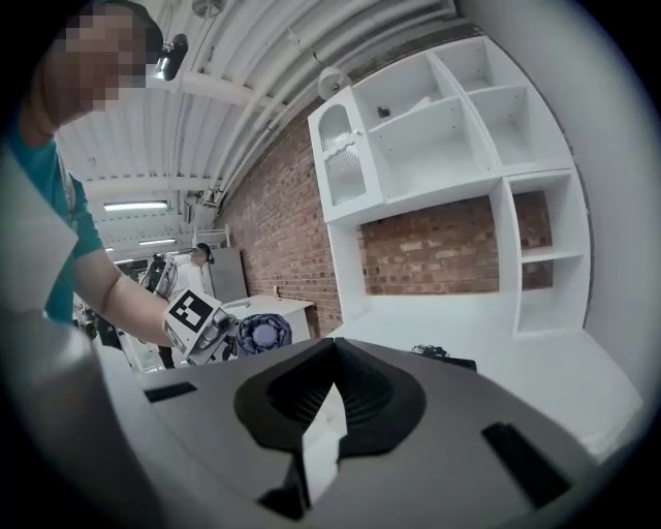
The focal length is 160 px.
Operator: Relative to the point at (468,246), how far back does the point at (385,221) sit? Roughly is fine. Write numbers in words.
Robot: twenty-four centimetres
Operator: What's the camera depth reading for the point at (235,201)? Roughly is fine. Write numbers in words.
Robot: two hundred twenty-four centimetres
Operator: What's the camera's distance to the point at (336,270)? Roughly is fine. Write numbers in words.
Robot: seventy-four centimetres
